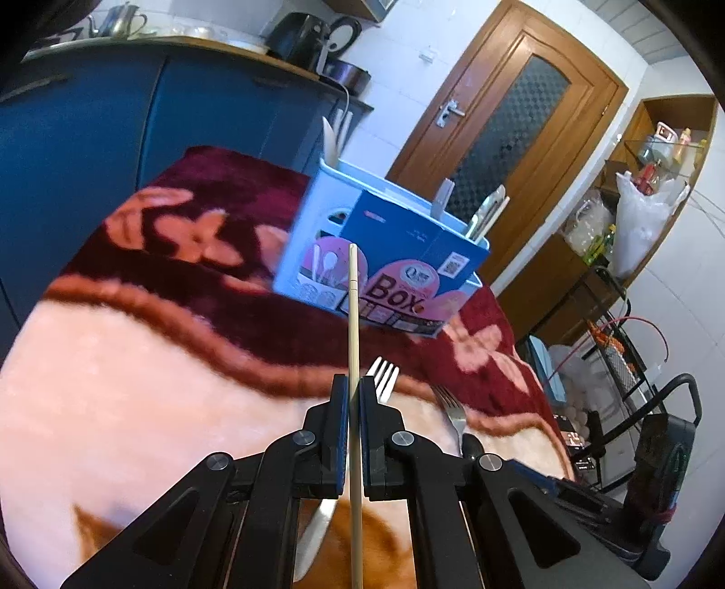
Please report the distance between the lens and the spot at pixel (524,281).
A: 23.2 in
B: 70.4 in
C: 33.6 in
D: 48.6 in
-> D: 48.6 in
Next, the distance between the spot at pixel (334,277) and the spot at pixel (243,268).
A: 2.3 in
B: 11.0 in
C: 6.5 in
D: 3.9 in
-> D: 3.9 in
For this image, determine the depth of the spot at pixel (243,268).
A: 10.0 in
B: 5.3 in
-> A: 10.0 in
